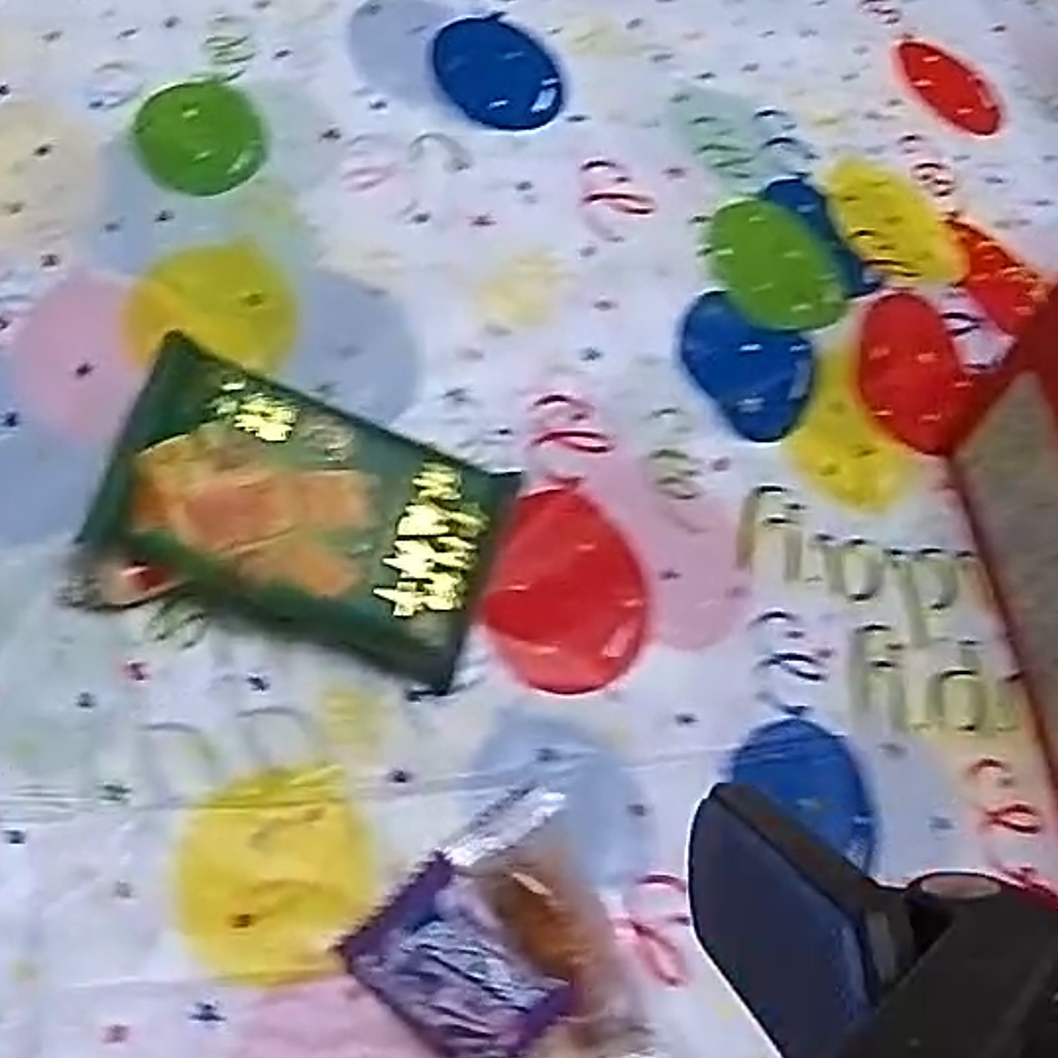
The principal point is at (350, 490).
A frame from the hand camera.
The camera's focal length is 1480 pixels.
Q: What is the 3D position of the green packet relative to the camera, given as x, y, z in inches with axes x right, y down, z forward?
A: [-0.2, 0.5, 12.1]
